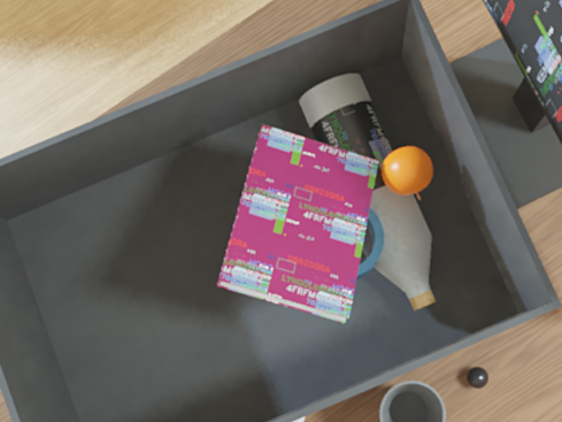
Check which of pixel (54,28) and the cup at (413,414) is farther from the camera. Pixel (54,28).
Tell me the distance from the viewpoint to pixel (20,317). 1.21 m.
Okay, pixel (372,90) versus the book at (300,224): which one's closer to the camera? The book at (300,224).
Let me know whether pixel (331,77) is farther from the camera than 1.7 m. No.
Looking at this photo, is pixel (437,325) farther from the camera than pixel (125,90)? No.
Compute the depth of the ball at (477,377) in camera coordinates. 1.22 m.
